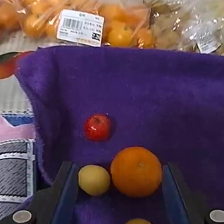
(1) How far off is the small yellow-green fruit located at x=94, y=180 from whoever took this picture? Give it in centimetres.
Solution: 18.5 cm
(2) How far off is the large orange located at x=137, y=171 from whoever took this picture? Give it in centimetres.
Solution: 18.5 cm
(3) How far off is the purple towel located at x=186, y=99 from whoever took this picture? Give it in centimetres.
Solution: 27.1 cm
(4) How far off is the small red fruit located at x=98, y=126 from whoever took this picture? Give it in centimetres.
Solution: 21.5 cm
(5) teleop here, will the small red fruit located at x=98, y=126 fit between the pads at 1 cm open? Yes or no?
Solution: no
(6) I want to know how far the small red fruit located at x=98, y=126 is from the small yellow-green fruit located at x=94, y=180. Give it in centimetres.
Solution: 4.8 cm
